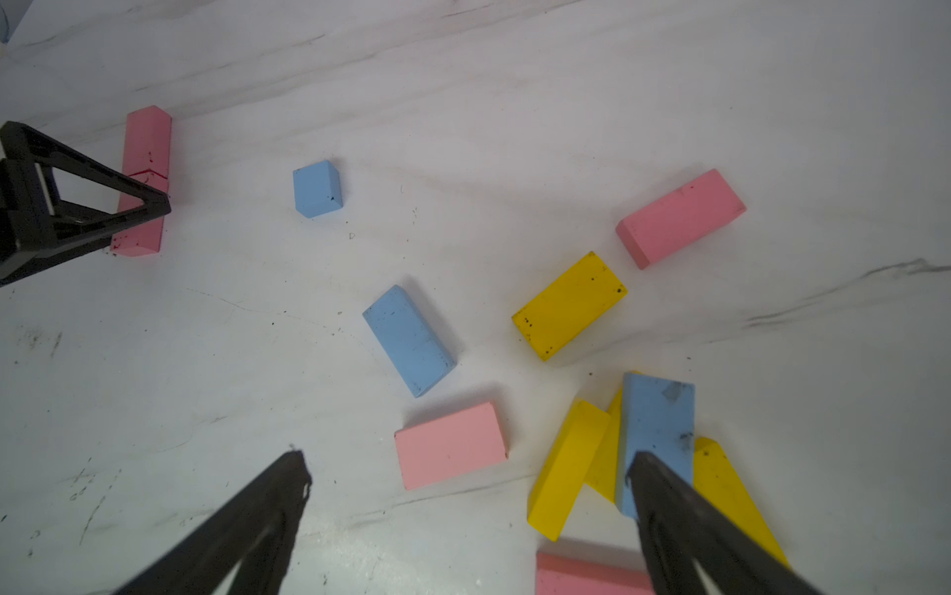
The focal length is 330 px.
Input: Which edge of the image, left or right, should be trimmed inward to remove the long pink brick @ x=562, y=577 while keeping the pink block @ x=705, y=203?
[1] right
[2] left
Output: 2
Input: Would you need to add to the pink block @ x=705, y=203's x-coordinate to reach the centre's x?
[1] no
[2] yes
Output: 1
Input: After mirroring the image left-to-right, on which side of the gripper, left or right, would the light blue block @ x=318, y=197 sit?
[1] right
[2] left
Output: 1
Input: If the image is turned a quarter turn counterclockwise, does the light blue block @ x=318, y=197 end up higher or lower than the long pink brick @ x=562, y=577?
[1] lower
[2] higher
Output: 1
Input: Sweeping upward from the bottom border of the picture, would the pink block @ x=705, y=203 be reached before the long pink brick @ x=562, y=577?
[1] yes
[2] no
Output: 2
